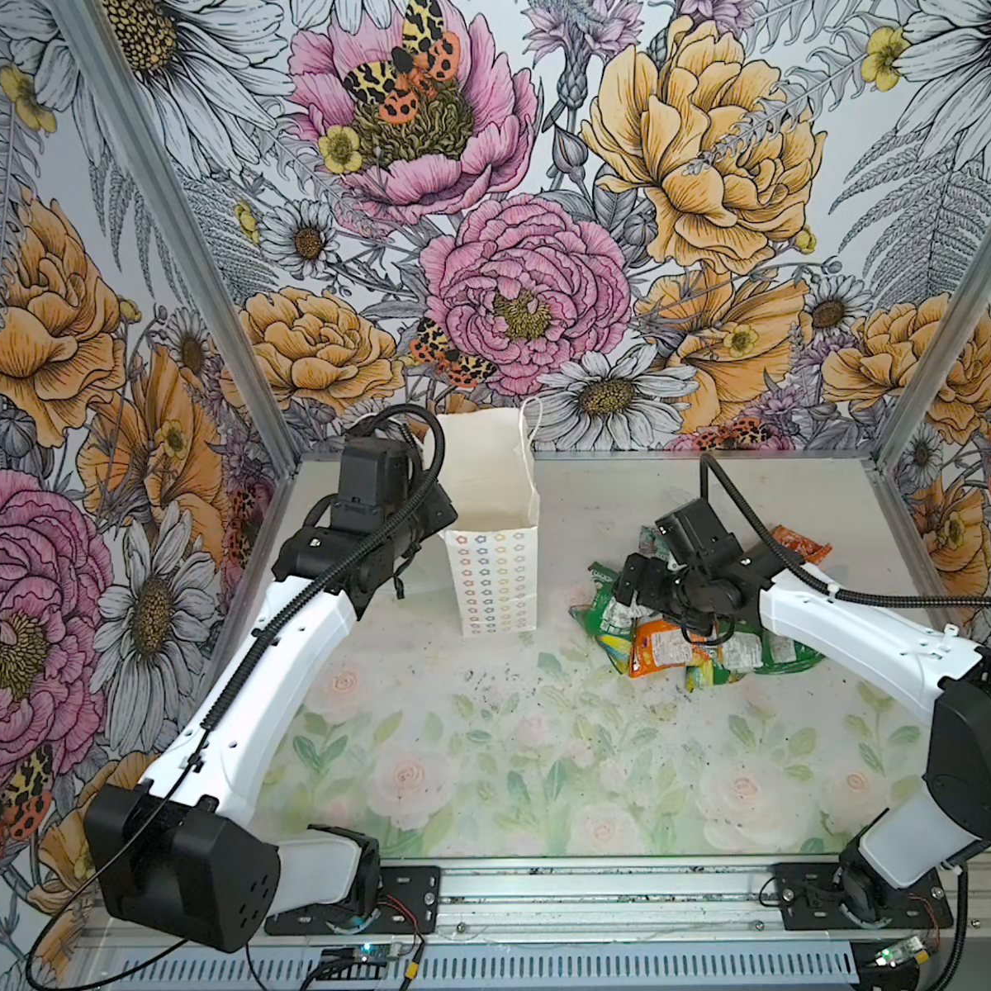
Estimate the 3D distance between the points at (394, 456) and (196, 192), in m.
0.619
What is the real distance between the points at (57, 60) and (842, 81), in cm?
93.0
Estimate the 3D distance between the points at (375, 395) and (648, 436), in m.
0.530
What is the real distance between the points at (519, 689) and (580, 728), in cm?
10.8
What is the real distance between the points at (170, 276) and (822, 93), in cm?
93.3
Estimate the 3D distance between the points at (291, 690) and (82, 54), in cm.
80.2
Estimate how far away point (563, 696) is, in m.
0.920
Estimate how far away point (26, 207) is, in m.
0.662
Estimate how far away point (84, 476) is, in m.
0.743
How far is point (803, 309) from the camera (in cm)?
103.5
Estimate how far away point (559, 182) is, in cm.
88.7
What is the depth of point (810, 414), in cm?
121.2
